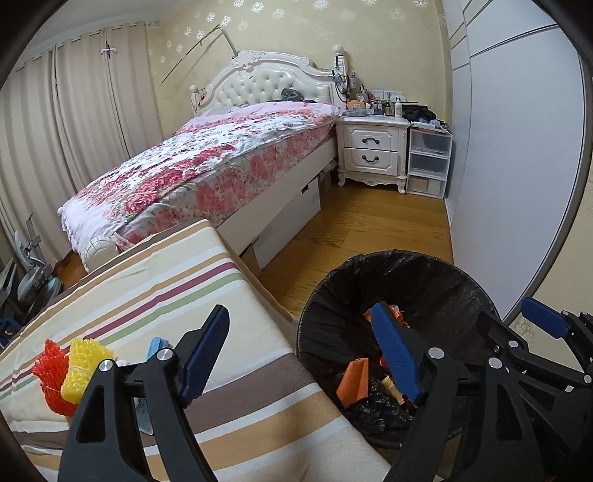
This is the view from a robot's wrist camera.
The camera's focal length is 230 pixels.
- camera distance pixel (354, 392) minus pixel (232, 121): -1376 millimetres
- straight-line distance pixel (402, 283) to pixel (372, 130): 1426 millimetres
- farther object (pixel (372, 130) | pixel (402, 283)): pixel (372, 130)
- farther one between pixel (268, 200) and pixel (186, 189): pixel (268, 200)
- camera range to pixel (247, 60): 1650 millimetres
